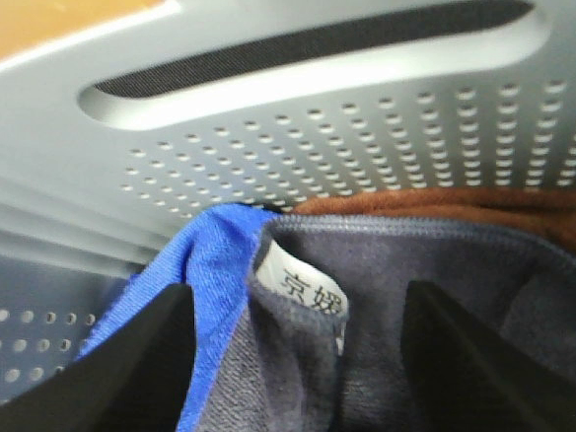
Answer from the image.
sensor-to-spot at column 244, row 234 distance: 200 mm
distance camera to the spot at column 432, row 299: 106 mm
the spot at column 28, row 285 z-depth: 185 mm
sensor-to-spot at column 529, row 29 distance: 103 mm
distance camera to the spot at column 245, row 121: 143 mm
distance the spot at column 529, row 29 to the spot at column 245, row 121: 77 mm
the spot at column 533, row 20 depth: 101 mm
